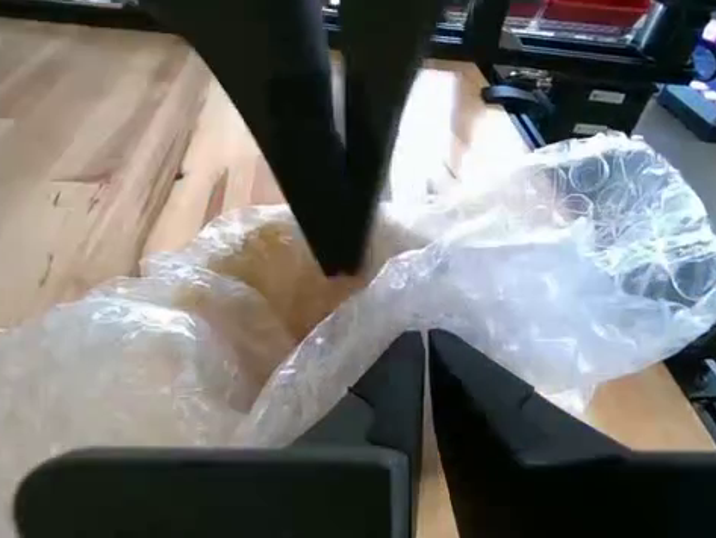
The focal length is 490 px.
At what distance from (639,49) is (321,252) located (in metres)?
0.63

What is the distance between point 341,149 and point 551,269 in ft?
0.20

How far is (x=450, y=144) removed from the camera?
39.8 centimetres

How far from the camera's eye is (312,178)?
0.358ft

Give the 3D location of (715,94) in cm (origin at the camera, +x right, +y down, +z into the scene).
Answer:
(152.5, -74.3, 204.6)

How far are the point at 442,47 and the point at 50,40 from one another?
0.39 meters

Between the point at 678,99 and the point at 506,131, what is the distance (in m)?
2.15

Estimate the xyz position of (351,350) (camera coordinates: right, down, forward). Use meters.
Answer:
(-0.001, 0.019, 0.115)

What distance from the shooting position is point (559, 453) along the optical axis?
0.188 ft

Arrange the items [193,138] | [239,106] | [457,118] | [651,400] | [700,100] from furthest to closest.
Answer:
[700,100] → [457,118] → [193,138] → [651,400] → [239,106]

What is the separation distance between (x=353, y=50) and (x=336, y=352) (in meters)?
0.07

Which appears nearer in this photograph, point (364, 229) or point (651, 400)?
point (364, 229)

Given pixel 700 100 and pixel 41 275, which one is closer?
pixel 41 275

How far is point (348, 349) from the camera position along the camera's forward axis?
4.54 inches

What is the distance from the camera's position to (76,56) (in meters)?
0.44

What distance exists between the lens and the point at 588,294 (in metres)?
0.12

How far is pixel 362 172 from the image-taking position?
107mm

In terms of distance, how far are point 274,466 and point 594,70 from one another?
25.37 inches

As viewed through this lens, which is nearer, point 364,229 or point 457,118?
point 364,229

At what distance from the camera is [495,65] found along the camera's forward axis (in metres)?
0.55

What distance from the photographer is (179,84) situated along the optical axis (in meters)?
0.42

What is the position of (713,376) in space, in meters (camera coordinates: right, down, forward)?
(0.176, 0.053, 0.236)

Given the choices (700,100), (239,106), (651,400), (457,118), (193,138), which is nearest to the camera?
(239,106)
